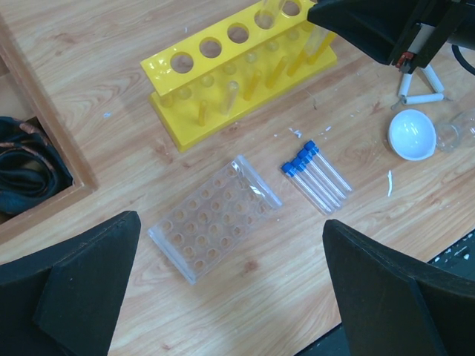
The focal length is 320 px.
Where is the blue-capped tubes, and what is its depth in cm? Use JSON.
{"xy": [315, 174], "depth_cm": 39.8}
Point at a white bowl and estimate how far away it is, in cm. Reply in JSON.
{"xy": [412, 135], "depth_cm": 40.6}
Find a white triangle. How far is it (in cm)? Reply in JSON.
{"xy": [423, 87], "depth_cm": 43.3}
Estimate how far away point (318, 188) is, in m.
0.397
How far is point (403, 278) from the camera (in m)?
0.079
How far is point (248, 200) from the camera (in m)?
0.382
